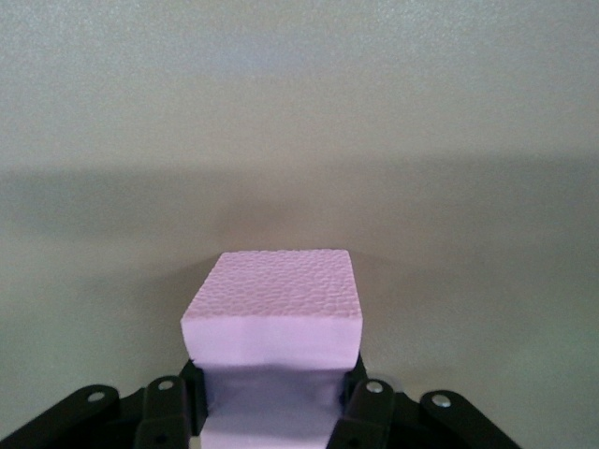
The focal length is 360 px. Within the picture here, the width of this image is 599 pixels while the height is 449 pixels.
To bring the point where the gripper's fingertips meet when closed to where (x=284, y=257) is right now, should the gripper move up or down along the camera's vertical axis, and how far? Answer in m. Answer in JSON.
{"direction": "up", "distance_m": 0.049}

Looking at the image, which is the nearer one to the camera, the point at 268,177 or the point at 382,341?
the point at 268,177

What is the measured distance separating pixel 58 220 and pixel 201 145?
0.08 meters

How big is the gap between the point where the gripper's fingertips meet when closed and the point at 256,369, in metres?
0.04

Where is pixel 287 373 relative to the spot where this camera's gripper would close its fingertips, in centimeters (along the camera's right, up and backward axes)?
(0.5, 1.3, 4.1)

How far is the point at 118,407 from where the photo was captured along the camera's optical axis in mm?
109

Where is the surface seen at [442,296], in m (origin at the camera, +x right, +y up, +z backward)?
(0.069, -0.033, -0.179)

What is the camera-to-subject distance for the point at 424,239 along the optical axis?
0.554ft

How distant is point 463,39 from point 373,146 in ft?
0.17

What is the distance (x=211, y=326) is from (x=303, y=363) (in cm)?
3.3

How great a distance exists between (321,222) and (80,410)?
11.0 cm

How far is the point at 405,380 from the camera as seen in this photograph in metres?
0.20

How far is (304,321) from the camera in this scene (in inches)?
4.54

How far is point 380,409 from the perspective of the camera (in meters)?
0.10

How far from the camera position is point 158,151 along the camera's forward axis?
0.15 m

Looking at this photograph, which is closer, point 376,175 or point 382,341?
point 376,175

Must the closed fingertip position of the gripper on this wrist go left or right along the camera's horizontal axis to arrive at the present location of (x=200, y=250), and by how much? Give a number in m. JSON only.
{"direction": "left", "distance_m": 0.037}

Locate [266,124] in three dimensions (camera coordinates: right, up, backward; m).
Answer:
(-0.015, 0.043, -0.151)

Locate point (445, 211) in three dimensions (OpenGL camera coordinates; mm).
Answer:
(65, 8, -165)

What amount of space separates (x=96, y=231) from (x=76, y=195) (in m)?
0.02

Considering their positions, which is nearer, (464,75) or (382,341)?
(464,75)

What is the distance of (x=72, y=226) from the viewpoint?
0.543 ft

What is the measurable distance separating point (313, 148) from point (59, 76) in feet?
0.35

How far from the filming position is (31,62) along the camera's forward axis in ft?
0.47

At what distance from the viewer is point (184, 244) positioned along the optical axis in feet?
0.56
